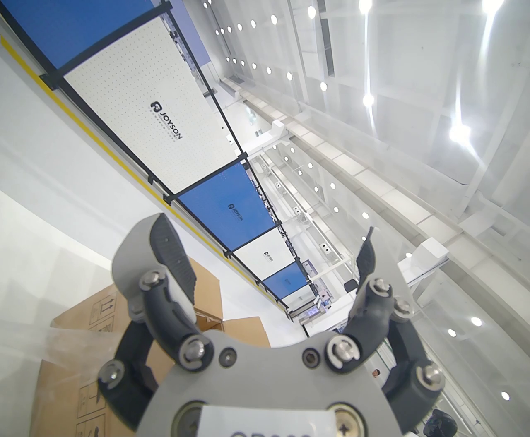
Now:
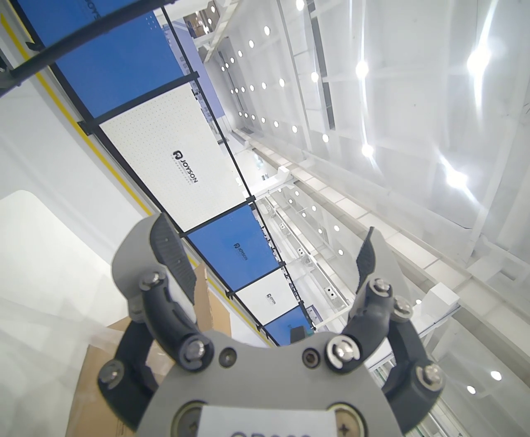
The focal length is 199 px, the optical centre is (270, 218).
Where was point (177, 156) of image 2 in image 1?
[156, 108]
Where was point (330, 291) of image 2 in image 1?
[325, 247]
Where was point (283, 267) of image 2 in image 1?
[279, 226]
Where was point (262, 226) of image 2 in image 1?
[257, 186]
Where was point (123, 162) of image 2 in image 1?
[95, 119]
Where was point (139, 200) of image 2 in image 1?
[120, 161]
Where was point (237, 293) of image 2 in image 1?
[234, 252]
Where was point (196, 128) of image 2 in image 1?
[174, 74]
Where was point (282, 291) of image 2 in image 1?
[278, 248]
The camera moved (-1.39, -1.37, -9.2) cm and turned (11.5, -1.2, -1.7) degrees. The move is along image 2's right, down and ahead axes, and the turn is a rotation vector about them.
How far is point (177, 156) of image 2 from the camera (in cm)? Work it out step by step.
Match in image 1: (156, 108)
Lens distortion: small
With the camera's turn undone = (156, 108) rotated by (-11.5, 1.2, 1.7) degrees = (173, 154)
Shift in x = 173 - 177 = -4 px, too small to triangulate
Depth ≈ 215.4 cm
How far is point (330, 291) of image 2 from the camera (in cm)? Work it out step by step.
Match in image 1: (325, 247)
Lens distortion: small
With the camera's turn undone = (325, 247) rotated by (-11.5, 1.2, 1.7) degrees = (331, 292)
Shift in x = 331 - 330 = 1 px, too small to triangulate
Depth ≈ 706.5 cm
